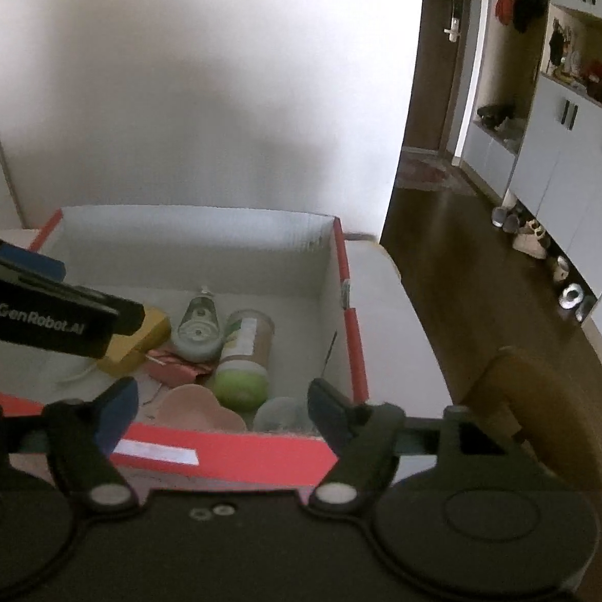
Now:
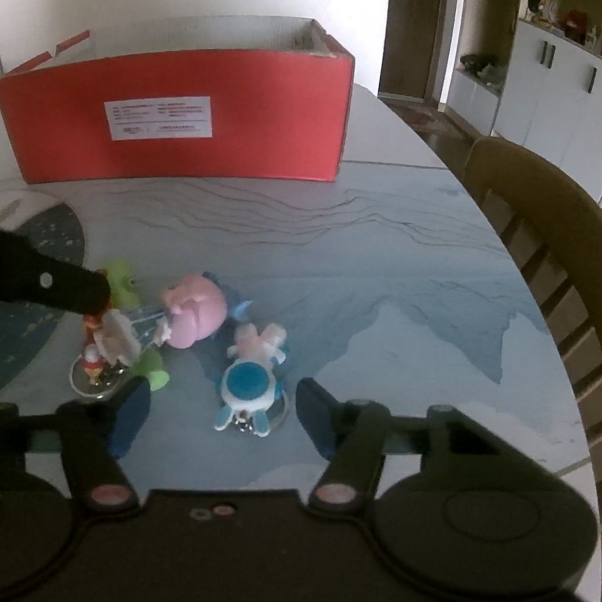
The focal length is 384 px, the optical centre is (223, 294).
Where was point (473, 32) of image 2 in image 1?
[491, 80]
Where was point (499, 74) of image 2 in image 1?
[516, 126]
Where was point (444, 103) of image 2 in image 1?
[458, 157]
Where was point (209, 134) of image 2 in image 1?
[196, 463]
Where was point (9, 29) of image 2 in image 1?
[5, 92]
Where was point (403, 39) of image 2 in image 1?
[420, 89]
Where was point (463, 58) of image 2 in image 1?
[480, 110]
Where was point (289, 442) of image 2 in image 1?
out of view
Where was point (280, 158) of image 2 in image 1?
[273, 476]
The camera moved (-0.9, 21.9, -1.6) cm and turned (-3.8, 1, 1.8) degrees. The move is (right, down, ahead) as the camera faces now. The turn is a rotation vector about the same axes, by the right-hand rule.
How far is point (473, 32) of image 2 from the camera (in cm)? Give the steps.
In image 1: (491, 80)
Lens distortion: too large to triangulate
Depth ≈ 180.7 cm
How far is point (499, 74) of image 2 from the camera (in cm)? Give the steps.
In image 1: (516, 126)
Lens distortion: too large to triangulate
Depth ≈ 170.1 cm
